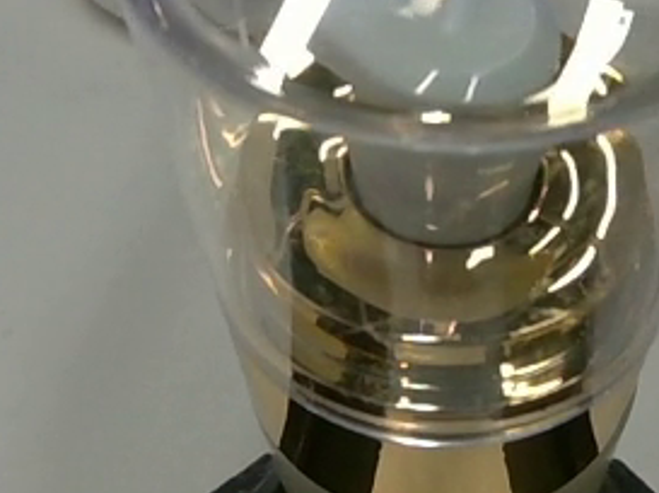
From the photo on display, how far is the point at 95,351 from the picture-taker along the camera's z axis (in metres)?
0.424

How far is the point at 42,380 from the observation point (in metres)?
0.415

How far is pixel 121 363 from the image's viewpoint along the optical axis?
420 mm

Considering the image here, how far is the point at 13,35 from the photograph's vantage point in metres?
0.543

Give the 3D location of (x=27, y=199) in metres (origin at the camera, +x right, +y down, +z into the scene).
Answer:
(-0.139, -0.020, 0.475)

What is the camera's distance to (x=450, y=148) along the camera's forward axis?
5.1cm

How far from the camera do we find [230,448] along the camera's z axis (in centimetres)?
39.6

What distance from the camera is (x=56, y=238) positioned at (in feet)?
1.514

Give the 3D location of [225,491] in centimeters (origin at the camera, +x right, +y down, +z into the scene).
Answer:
(-1.4, 3.3, 12.8)

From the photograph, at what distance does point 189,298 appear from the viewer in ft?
1.450

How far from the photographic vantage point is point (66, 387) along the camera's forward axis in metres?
0.413

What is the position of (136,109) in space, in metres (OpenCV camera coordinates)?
(-0.096, -0.067, 0.513)
